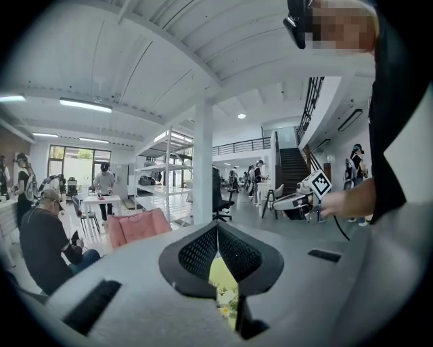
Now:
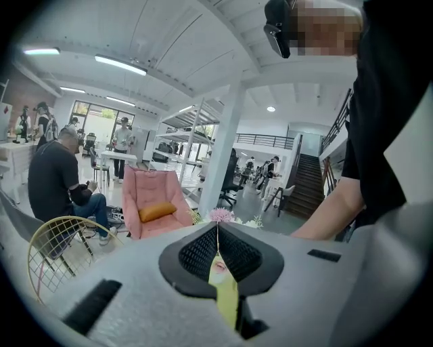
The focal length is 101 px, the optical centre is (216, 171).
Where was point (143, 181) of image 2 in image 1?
[129, 228]
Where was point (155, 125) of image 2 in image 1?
[133, 158]
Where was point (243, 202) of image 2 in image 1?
[239, 214]
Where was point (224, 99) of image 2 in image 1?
[195, 118]
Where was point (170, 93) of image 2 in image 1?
[140, 123]
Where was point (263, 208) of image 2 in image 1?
[260, 214]
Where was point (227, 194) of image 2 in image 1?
[220, 212]
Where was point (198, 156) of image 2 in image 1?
[183, 178]
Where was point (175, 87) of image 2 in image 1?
[144, 118]
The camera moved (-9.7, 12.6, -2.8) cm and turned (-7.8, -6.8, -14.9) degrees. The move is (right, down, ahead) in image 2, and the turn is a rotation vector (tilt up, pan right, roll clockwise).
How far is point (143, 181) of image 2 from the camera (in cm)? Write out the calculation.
Match in image 1: (129, 228)
Lens distortion: too large to triangulate
Estimated depth ~ 100.1 cm
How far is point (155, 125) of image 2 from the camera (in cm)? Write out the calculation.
Match in image 1: (133, 158)
Lens distortion: too large to triangulate
Estimated depth ~ 492.0 cm
